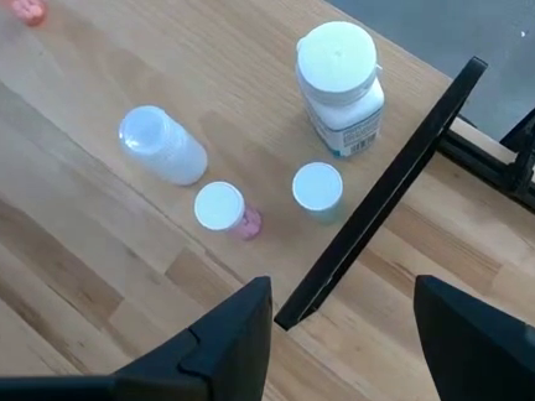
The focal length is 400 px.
camera to the pink bottle at column 224, row 214 distance pls
Answer in centimeters. Reply in plain English. The pink bottle at column 224, row 214 sits about 21.3 centimeters away.
camera to the white jar at column 337, row 55 distance pls
Answer in centimeters. Reply in plain English. The white jar at column 337, row 55 sits about 19.8 centimeters away.
Figure out whether the pink bottle at column 224, row 214 lies left or right of the hand. Reply in plain English. left
Does the ray from the fingers go within 2.6 centimeters of the white jar at column 337, row 55? nope
